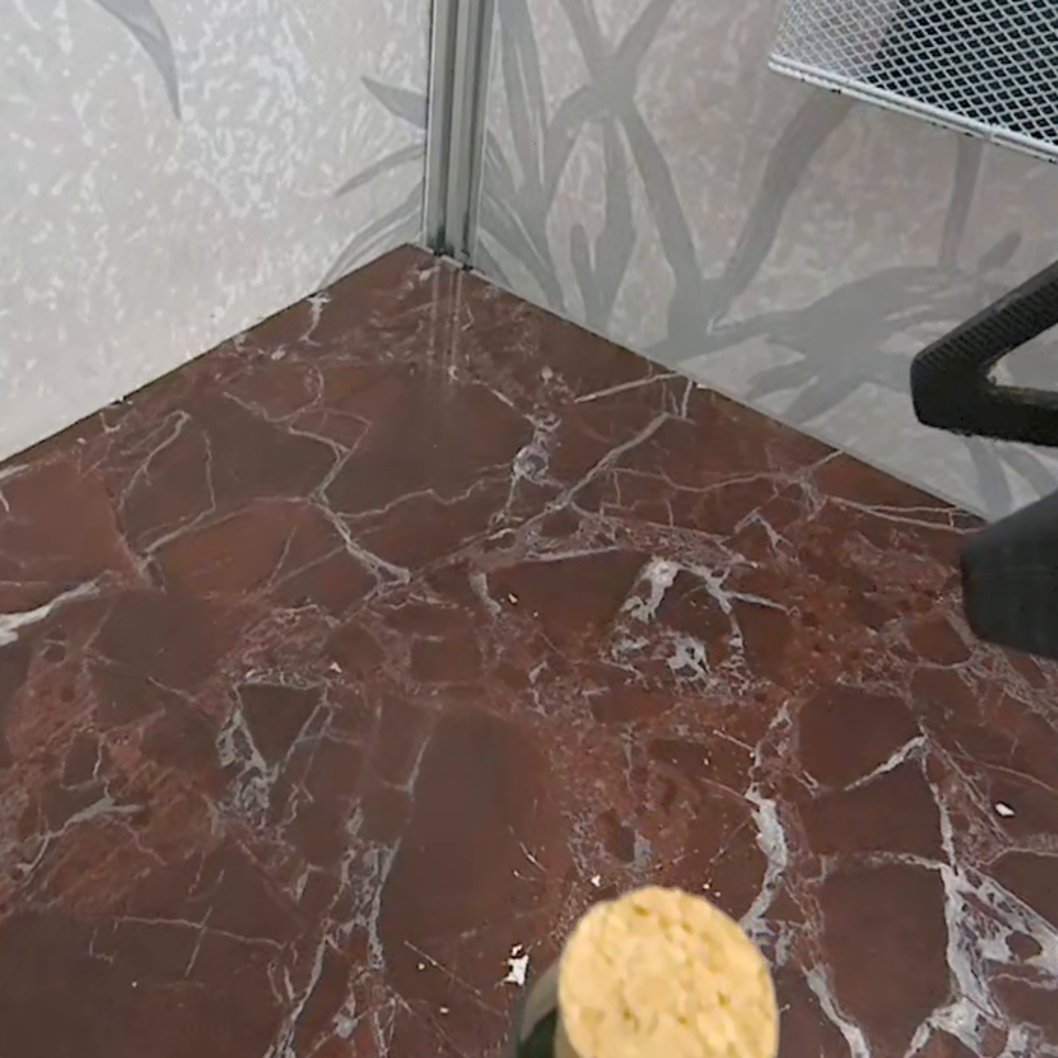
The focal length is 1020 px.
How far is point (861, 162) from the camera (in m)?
0.64
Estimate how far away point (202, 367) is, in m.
0.66
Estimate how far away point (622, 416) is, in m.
0.66
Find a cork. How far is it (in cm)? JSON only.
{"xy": [668, 984], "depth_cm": 10.5}
